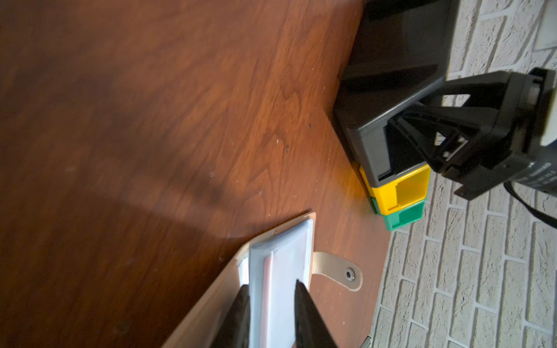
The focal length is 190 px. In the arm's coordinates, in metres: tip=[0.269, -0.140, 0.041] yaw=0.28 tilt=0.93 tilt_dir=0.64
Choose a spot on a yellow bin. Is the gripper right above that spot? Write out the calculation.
Yellow bin: at (409, 195)
Where the gripper would land: (242, 269)
Error right in the image ~ 0.312 m
Error up in the image ~ -0.016 m (measured parallel to the ground, though from here the point appears above the landing spot)
Image right, in the arm's axes = (cos(yaw), sin(yaw)) = (cos(0.28), sin(0.28)) = (0.961, 0.276)
Image up, in the arm's axes = (-sin(yaw), cos(yaw)) = (-0.276, 0.961)
Move = error right * image right + error up * image up = 0.312 * (0.961, 0.276) + (-0.016) * (-0.276, 0.961) = (0.304, 0.071) m
Goal = tip + move = (0.269, -0.140) + (0.304, 0.071) = (0.573, -0.069) m
Distance to move = sqrt(0.304**2 + 0.071**2) = 0.312 m
Lined up (within 0.02 m)? 0.312 >= 0.02, so no
